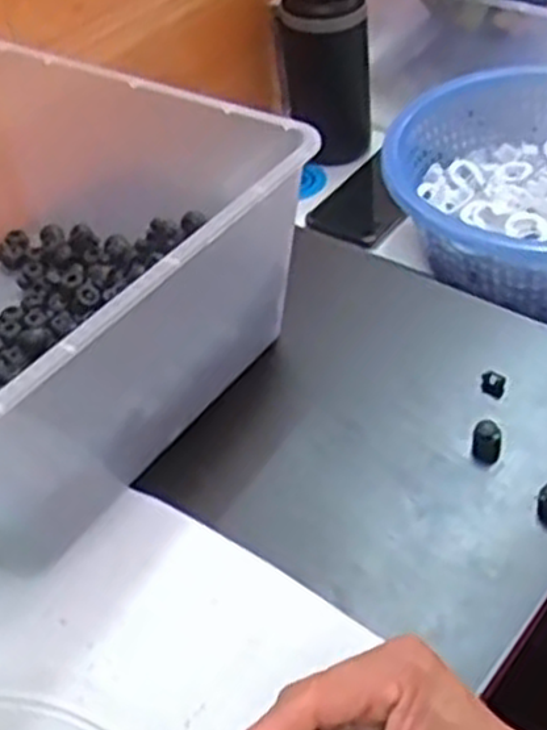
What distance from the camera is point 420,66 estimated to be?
104.3 cm

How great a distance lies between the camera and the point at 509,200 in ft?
2.558

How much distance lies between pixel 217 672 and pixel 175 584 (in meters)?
0.057

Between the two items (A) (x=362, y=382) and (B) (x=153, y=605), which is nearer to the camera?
(B) (x=153, y=605)

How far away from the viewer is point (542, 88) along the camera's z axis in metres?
0.917

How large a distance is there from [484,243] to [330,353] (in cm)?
17.3

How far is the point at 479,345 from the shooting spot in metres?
0.626

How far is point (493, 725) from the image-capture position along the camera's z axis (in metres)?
0.388

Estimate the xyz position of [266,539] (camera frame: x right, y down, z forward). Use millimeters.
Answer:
(-4, 96, 528)

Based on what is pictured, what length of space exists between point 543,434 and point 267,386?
0.594 ft

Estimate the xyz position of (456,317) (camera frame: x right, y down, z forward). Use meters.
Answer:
(0.124, -0.032, 0.650)

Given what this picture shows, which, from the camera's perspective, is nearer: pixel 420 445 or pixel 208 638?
pixel 208 638

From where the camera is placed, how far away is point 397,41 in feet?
3.351

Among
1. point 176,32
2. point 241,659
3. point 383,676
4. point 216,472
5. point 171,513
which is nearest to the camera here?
point 383,676

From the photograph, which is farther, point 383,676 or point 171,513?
point 171,513

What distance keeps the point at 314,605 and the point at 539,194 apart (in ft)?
1.496

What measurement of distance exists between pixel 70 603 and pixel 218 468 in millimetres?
130

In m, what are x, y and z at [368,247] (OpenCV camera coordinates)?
(0.089, -0.109, 0.901)

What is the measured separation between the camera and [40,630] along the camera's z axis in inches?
19.56

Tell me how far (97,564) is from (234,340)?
0.536ft

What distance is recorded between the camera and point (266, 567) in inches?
19.82

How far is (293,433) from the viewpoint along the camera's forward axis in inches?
23.98

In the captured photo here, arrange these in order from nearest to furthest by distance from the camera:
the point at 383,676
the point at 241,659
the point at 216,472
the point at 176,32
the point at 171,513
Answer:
the point at 383,676
the point at 241,659
the point at 171,513
the point at 216,472
the point at 176,32
